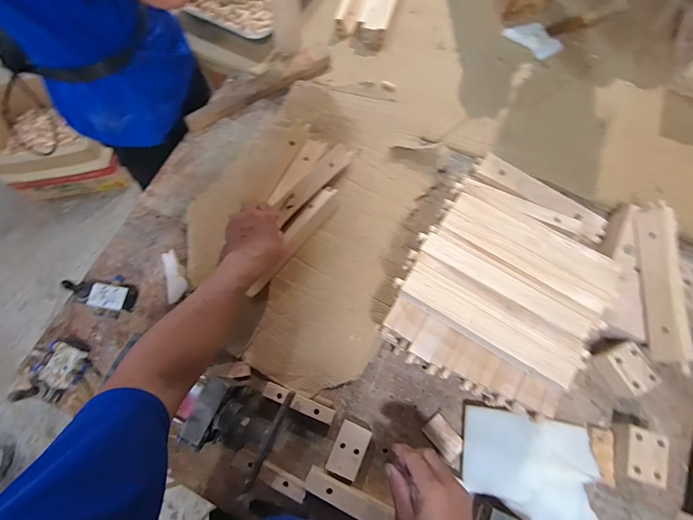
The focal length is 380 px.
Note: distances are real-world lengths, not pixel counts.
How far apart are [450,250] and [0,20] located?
2.696 ft

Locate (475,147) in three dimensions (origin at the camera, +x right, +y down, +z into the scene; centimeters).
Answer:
(26.7, -23.3, 79.7)

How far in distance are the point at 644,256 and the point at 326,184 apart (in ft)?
1.848

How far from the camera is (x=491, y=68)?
2.822 feet

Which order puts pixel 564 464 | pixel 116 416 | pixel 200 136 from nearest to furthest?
pixel 116 416, pixel 564 464, pixel 200 136

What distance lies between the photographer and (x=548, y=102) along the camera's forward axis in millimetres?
832

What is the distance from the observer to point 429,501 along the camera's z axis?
17.58 inches

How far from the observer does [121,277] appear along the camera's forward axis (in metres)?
0.738

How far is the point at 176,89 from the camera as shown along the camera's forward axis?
2.756 ft

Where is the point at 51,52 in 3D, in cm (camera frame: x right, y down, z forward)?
(-54.5, -38.3, 70.2)

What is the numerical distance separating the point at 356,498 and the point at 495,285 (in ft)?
1.223

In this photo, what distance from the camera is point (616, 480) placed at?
23.38 inches

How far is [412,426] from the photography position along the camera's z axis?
2.083ft

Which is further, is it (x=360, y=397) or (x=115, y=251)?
(x=115, y=251)

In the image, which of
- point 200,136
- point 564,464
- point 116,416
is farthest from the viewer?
point 200,136

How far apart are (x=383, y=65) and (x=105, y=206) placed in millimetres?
1451

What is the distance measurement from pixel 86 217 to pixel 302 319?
1.530m

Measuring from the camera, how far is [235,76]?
88.8 cm

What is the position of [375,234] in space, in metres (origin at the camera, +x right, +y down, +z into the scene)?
(0.055, -0.048, 0.732)

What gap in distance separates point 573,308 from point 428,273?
8.01 inches

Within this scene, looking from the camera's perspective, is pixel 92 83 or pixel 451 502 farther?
pixel 92 83

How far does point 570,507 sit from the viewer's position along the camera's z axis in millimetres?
563

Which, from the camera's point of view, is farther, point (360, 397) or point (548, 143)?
point (548, 143)
